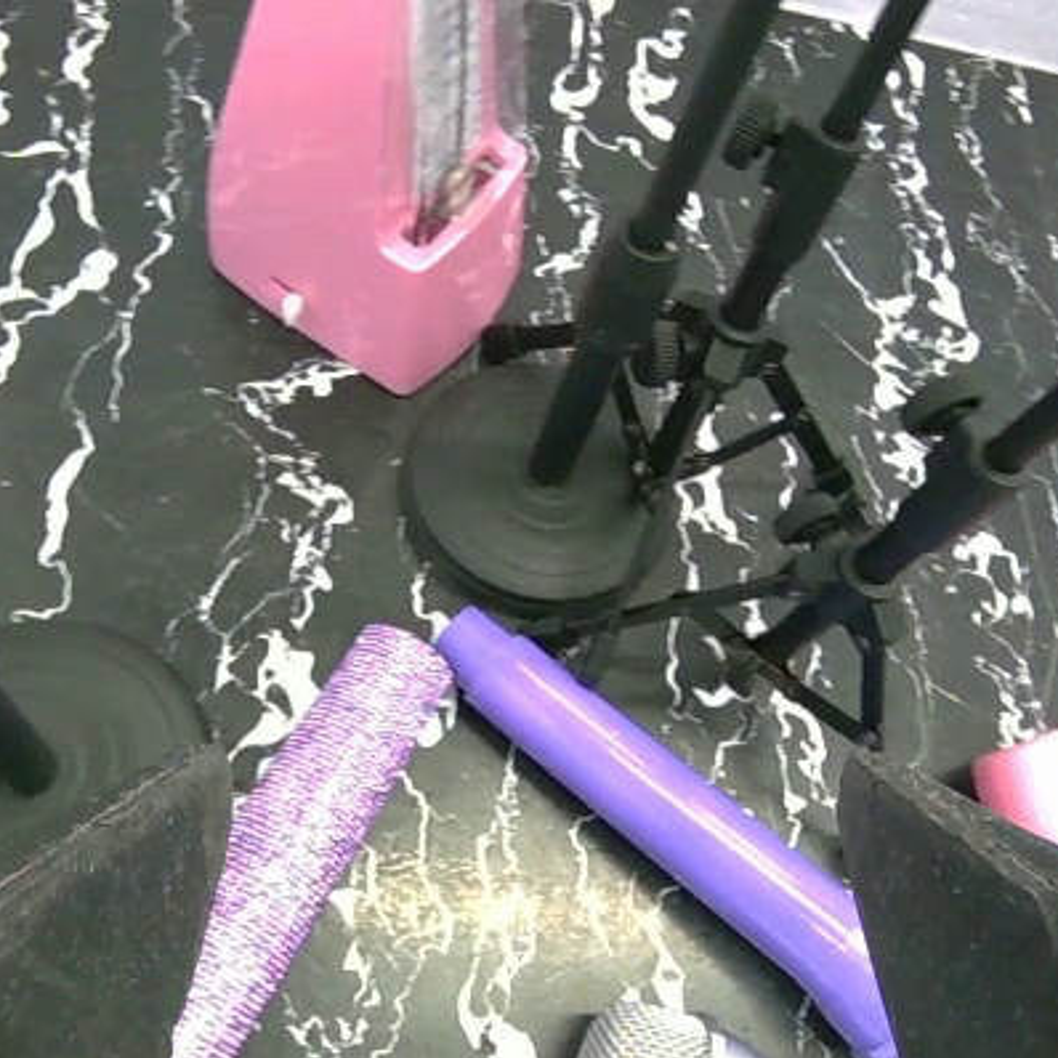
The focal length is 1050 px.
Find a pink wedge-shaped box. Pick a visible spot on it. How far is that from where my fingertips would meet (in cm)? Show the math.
Where the fingertips would meet: at (533, 774), depth ~ 14.9 cm
Pink wedge-shaped box: at (320, 232), depth ~ 37.9 cm
Ahead = object depth - fingertip depth = 37.9 - 14.9 = 23.0 cm
Right of the fingertips ~ -8.1 cm
Down from the fingertips ~ -16.9 cm
Straight-line distance = sqrt(ahead**2 + right**2 + down**2) = sqrt(23.0**2 + (-8.1)**2 + (-16.9)**2) = 29.7 cm
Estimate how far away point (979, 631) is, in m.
0.444
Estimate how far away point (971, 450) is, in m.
0.262
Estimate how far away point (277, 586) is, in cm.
38.5
